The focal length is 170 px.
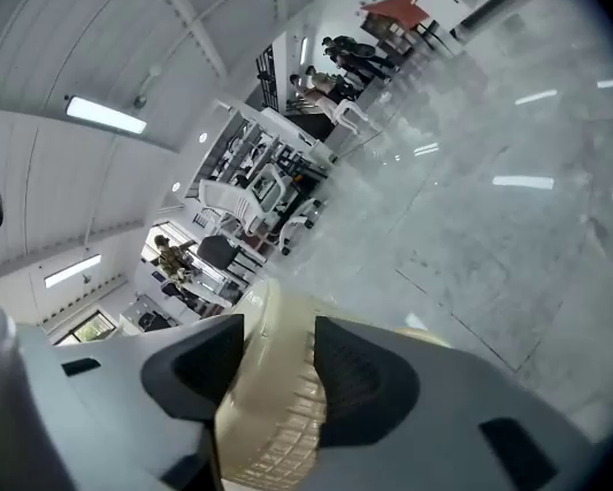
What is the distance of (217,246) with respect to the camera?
1.952 m

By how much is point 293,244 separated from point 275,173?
23.23 inches

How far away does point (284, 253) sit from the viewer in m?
1.378

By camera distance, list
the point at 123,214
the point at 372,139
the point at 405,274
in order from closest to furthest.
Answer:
the point at 405,274 → the point at 372,139 → the point at 123,214

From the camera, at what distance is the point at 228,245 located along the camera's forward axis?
1989mm

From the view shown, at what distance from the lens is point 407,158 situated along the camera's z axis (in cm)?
59.6

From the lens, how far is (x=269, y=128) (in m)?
2.680

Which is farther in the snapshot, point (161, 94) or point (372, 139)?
point (161, 94)

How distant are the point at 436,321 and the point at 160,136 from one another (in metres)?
3.996

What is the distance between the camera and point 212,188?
1.079 metres

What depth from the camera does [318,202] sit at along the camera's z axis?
145.9cm

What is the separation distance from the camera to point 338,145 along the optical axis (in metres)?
3.107

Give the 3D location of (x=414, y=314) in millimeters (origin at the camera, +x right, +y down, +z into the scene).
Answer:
(192, 121, 278)

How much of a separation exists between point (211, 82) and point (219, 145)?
148.2 centimetres

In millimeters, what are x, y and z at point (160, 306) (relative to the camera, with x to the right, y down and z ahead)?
(-3596, 1607, 3346)

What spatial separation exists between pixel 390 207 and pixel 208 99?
159.29 inches

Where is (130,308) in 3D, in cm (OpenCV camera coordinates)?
(-393.8, 154.2, 267.4)

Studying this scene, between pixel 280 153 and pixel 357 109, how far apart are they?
1392 mm

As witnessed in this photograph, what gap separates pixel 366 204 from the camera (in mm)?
706

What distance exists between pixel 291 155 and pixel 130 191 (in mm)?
3165

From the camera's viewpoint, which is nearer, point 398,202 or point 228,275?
point 398,202

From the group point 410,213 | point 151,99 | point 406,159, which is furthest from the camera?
point 151,99

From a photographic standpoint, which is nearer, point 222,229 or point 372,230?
point 372,230
